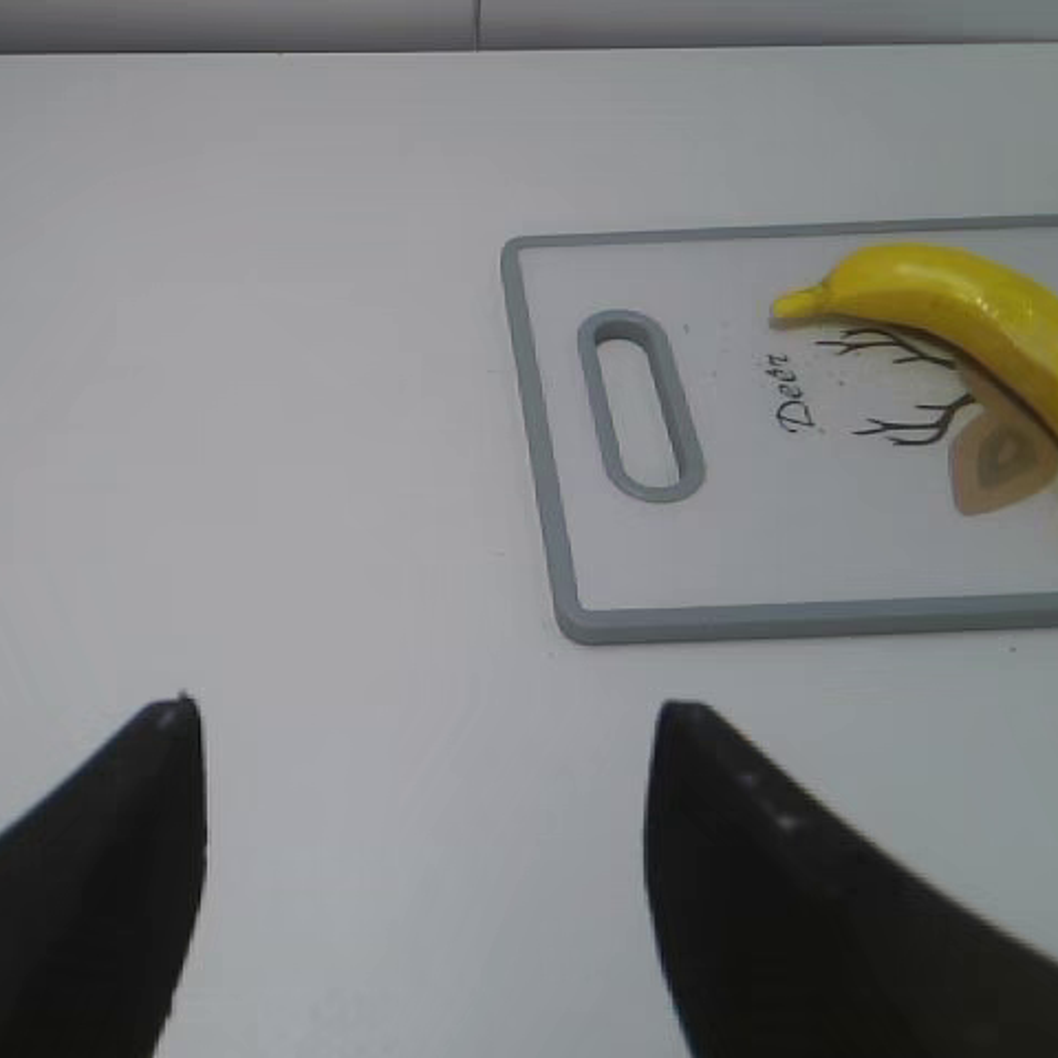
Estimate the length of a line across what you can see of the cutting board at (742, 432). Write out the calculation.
Actual size ≈ 20.5 cm
Edges: (529, 441), (1036, 422)
Apparent size = √((1036 − 529)² + (441 − 422)²) = 507 px
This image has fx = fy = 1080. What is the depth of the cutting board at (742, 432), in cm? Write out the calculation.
Distance from the camera = focal length × actual size / apparent size = 1080 × 20.5 / 507 = 43.7 cm
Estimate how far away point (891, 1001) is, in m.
0.068
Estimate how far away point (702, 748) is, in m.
0.105
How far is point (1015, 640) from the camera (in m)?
0.386
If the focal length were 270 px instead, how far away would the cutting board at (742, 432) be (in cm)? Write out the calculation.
Distance from the camera = focal length × actual size / apparent size = 270 × 20.5 / 507 = 10.9 cm
